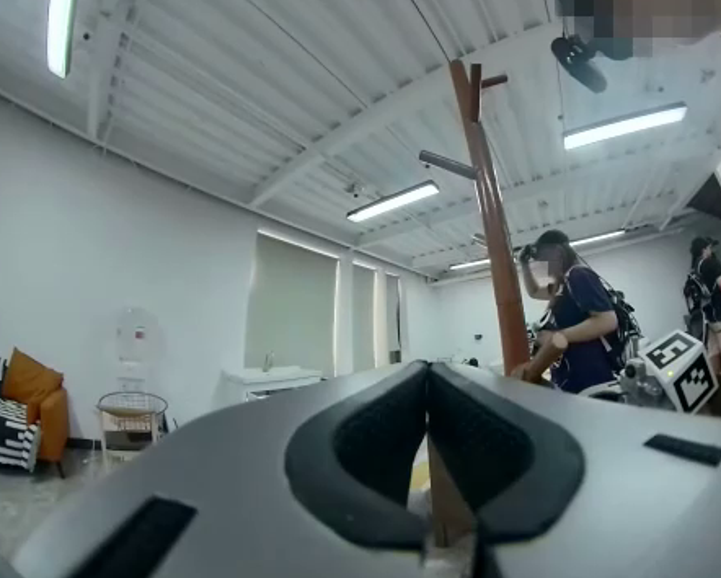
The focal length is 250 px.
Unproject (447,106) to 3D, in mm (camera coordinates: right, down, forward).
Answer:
(643, -1457, 1546)

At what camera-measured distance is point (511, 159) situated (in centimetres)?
204.0

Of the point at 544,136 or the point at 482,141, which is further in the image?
the point at 544,136

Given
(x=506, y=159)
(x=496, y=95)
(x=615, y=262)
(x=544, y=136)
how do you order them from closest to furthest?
(x=496, y=95)
(x=544, y=136)
(x=506, y=159)
(x=615, y=262)

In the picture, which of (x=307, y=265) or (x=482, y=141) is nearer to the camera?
(x=482, y=141)

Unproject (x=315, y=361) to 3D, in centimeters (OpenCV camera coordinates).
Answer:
(-69.3, 110.4, 384.3)

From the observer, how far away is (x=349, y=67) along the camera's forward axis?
131.9 cm

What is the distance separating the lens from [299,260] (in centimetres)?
381.2

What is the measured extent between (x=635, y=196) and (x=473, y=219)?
2888 millimetres

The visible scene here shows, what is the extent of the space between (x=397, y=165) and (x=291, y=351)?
2805mm

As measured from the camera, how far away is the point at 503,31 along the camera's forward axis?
0.843 m

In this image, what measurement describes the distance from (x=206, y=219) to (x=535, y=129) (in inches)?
144.99

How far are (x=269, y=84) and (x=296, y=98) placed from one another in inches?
9.19

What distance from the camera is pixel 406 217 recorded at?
3.616 m

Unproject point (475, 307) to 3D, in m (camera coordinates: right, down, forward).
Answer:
(2.220, 0.424, 4.496)

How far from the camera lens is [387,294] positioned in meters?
4.873

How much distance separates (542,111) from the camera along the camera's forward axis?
4.495 ft

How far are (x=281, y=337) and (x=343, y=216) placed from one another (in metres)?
1.936

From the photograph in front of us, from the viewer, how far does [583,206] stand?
2754 mm

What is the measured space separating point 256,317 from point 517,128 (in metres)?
3.625

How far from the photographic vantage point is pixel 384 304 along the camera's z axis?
4.769m

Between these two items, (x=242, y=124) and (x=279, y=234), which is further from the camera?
(x=279, y=234)

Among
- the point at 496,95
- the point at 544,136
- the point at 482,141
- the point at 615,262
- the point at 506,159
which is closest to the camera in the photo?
the point at 482,141
